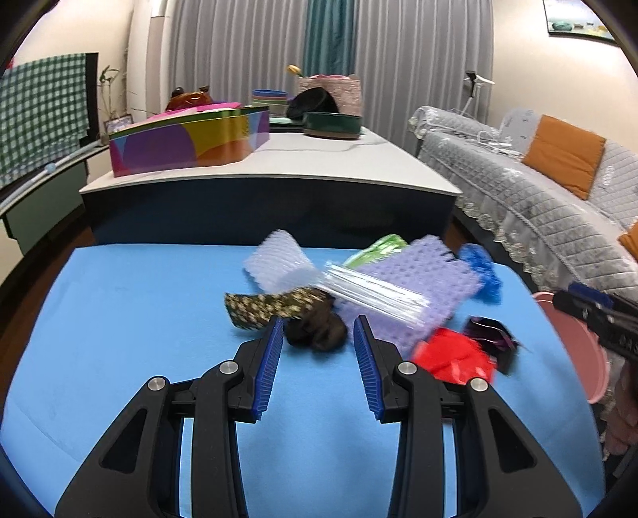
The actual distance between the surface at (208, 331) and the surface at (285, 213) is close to 16.0cm.
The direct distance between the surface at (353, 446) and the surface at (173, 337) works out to 18.0cm.
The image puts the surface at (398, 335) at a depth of 18.9cm.
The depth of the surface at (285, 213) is 28.9cm.
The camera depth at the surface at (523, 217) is 60.4cm.
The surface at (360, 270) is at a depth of 24.4cm.
